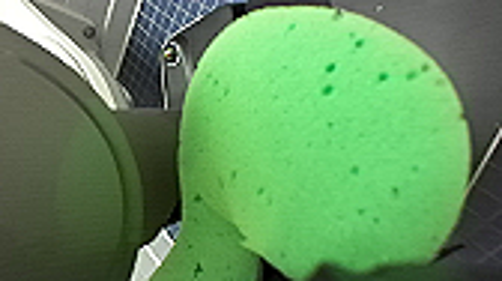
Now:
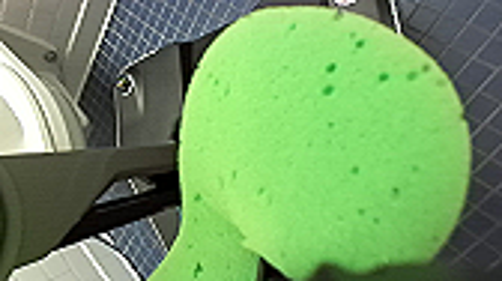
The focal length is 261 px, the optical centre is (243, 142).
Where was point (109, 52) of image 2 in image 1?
[145, 25]
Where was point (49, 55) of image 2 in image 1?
[88, 31]
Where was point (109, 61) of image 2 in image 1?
[145, 34]
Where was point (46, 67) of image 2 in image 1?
[86, 43]
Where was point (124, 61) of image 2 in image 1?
[162, 33]
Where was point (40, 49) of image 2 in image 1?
[80, 25]
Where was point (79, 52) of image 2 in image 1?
[116, 27]
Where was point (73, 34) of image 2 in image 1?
[109, 9]
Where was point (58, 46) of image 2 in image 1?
[97, 22]
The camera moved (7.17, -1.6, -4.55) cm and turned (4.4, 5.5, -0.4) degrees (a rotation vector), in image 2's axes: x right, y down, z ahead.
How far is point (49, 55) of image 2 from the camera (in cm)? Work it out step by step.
Match in image 1: (88, 31)
Lens distortion: small
Without the rotation = (88, 31) rotated by (-4.4, -5.5, 0.4) degrees = (58, 47)
Parallax in x = 58 - 49 = 9 px, too small to triangulate
Depth ≈ 99.7 cm
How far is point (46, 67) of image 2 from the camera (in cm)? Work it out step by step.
Match in image 1: (86, 43)
Lens distortion: small
Without the rotation = (86, 43) rotated by (-4.4, -5.5, 0.4) degrees = (55, 59)
Parallax in x = 55 - 46 = 9 px, too small to triangulate
Depth ≈ 100.9 cm
